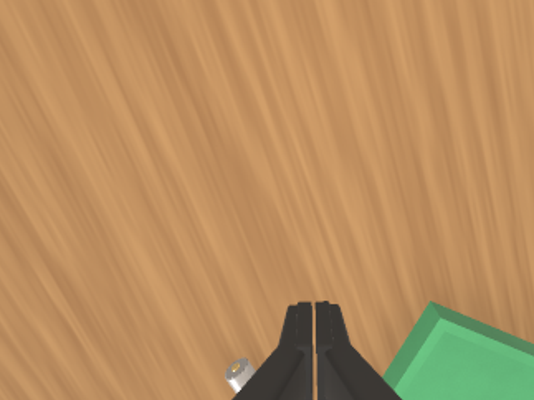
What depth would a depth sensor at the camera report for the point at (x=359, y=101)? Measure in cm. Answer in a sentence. It's 16.5 centimeters away.
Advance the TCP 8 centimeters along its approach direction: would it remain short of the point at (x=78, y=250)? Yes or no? No
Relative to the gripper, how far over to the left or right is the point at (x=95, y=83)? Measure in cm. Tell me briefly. Roughly 9.5 centimeters to the left.
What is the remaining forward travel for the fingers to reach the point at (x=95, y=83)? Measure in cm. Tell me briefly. The point at (x=95, y=83): 4.3 centimeters.
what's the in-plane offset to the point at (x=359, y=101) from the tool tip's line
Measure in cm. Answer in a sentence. Slide 2.1 centimeters to the right and 8.5 centimeters up.
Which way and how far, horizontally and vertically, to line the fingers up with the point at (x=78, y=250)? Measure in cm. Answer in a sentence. Shift 11.6 centimeters to the left and 1.3 centimeters up.
